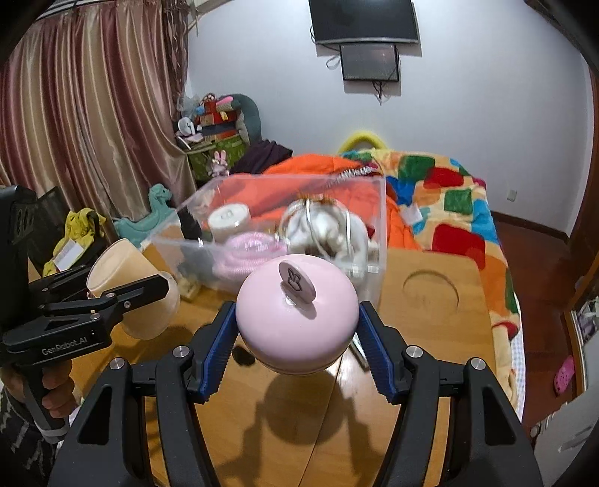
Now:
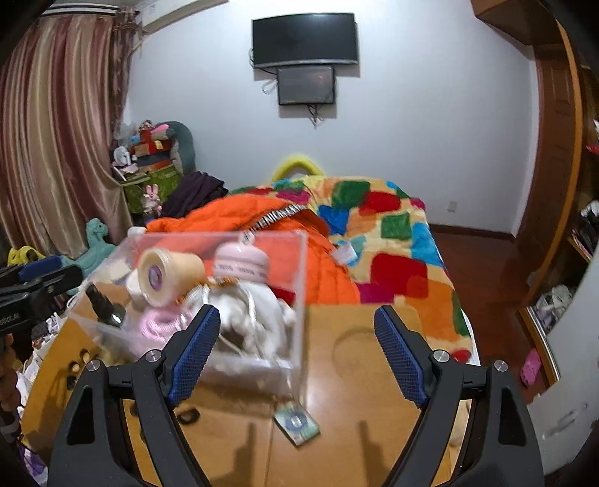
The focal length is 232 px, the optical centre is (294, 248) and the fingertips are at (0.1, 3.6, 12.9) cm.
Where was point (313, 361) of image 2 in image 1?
[386, 290]
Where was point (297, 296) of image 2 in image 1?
[378, 230]
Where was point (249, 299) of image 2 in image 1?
[346, 217]
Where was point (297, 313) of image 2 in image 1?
[379, 243]
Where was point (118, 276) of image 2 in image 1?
[201, 211]
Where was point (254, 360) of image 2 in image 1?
[346, 265]
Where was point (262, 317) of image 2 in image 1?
[352, 236]
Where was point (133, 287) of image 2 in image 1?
[215, 222]
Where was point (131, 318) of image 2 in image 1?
[217, 242]
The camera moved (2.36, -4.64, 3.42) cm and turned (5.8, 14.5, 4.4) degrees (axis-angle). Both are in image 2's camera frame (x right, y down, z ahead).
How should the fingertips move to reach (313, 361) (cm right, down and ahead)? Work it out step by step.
Same point in image 1: (386, 290)
Lens distortion: too large to triangulate
Estimated depth ≈ 21.2 cm
Right of the camera ≈ 1.8 cm
Down from the camera ≈ 11.2 cm
From the fingertips = (right, down, depth) - fingertips = (1.8, 11.2, 21.2) - (0.1, 3.6, 12.9) = (1.7, 7.6, 8.3) cm
Between the fingers? no
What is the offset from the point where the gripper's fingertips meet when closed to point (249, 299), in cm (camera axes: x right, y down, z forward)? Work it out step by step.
Same point in image 1: (346, 217)
Lens distortion: small
Without the rotation = (346, 217) rotated by (-5.8, -14.5, -4.4) degrees = (285, 240)
Parallax in y = 240 - 299 = -59 px
Pixels from centre = 240 - 248 = -8 px
Depth = (focal length * move down - pixels from centre * move ahead) / parallax = (232 * (-4.64) - (-8) * 3.42) / (-59) = (-1076.48 - (-27.36)) / (-59) = -1049.12 / (-59) = 17.8 cm
Right of the camera ≈ -3.6 cm
Down from the camera ≈ 4.0 cm
From the fingertips = (right, down, depth) - fingertips = (-3.6, 4.0, 17.8) - (0.1, 3.6, 12.9) = (-3.7, 0.4, 4.9) cm
Between the fingers? no
